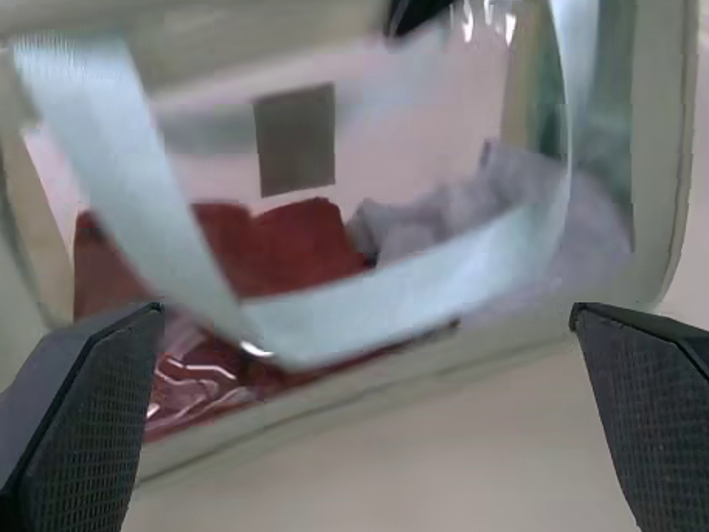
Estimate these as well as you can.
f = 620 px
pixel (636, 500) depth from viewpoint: 3.3 inches
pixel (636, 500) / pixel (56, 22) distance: 5.5 inches
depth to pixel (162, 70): 5.6 inches
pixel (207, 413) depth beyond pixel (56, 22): 3.1 inches
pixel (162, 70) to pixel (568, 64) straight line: 4.5 inches
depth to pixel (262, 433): 8.8 inches
